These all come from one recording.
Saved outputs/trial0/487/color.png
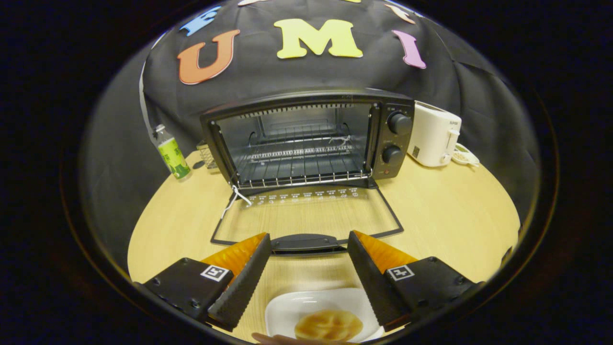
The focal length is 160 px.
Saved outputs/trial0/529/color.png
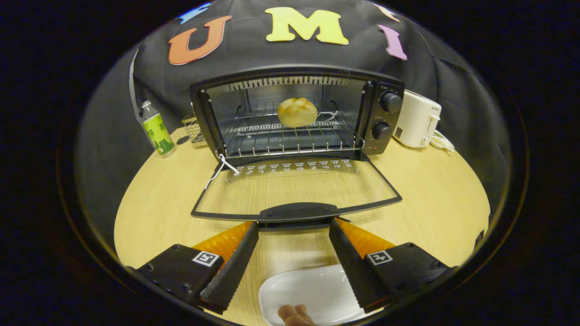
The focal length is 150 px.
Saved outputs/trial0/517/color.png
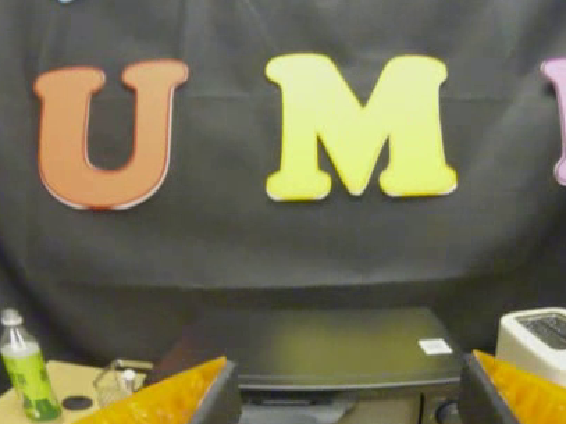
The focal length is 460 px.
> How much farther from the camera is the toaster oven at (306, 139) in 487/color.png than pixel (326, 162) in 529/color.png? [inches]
4.3 inches
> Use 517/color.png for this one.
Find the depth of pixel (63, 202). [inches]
31.5 inches
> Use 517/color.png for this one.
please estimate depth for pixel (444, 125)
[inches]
31.6 inches
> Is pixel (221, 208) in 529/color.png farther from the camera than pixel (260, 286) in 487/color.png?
Yes
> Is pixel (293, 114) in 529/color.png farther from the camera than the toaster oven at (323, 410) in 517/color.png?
No
